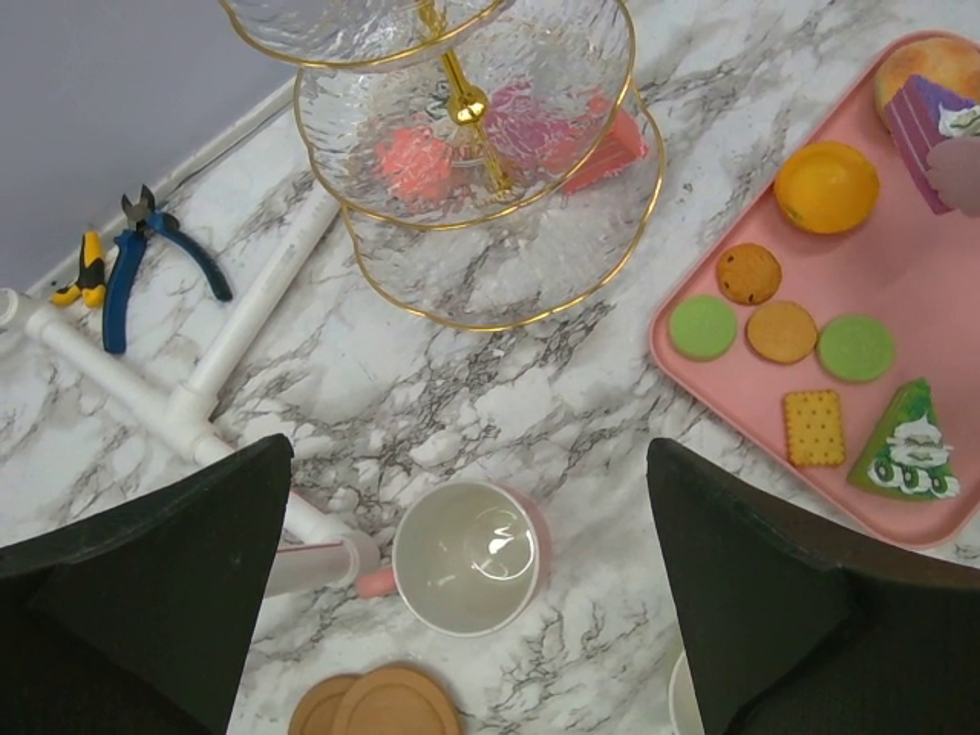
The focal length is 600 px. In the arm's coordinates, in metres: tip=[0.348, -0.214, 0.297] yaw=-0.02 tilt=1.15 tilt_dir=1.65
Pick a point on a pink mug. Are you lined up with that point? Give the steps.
Pink mug: pixel (470, 555)
Spot straight below the gripper: (572, 505)
Gap right in the picture ≈ -0.070 m
Gap up in the picture ≈ -0.033 m
Picture right, in the arm's axes = (cos(yaw), sin(yaw)) = (cos(-0.02), sin(-0.02)) = (1.000, -0.020)
Picture up, in the arm's axes = (-sin(yaw), cos(yaw)) = (0.020, 1.000)
Move = gap right · picture right + gap up · picture up = -0.070 · (1.000, -0.020) + (-0.033) · (0.020, 1.000) = (-0.071, -0.032) m
Target = tip + move = (0.348, -0.214) + (-0.071, -0.032) = (0.277, -0.246) m
Distance to move = √((-0.071)² + (-0.032)²) = 0.078 m
Lined up (within 0.02 m)? 0.078 ≥ 0.02, so no
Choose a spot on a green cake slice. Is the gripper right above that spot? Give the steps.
Green cake slice: pixel (904, 463)
Spot straight below the gripper: (572, 505)
Gap right in the picture ≈ 0.193 m
Gap up in the picture ≈ 0.020 m
Picture right, in the arm's axes = (cos(yaw), sin(yaw)) = (cos(-0.02), sin(-0.02)) = (1.000, -0.020)
Picture up, in the arm's axes = (-sin(yaw), cos(yaw)) = (0.020, 1.000)
Move = gap right · picture right + gap up · picture up = 0.193 · (1.000, -0.020) + 0.020 · (0.020, 1.000) = (0.193, 0.016) m
Target = tip + move = (0.348, -0.214) + (0.193, 0.016) = (0.541, -0.198) m
Distance to move = √(0.193² + 0.016²) = 0.194 m
Lined up (within 0.02 m)? 0.194 ≥ 0.02, so no
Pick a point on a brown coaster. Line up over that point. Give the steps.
Brown coaster: pixel (395, 700)
Spot straight below the gripper: (572, 505)
Gap right in the picture ≈ -0.120 m
Gap up in the picture ≈ -0.127 m
Picture right, in the arm's axes = (cos(yaw), sin(yaw)) = (cos(-0.02), sin(-0.02)) = (1.000, -0.020)
Picture up, in the arm's axes = (-sin(yaw), cos(yaw)) = (0.020, 1.000)
Move = gap right · picture right + gap up · picture up = -0.120 · (1.000, -0.020) + (-0.127) · (0.020, 1.000) = (-0.123, -0.125) m
Target = tip + move = (0.348, -0.214) + (-0.123, -0.125) = (0.225, -0.339) m
Distance to move = √((-0.123)² + (-0.125)²) = 0.175 m
Lined up before the move (within 0.02 m)? 0.175 ≥ 0.02, so no
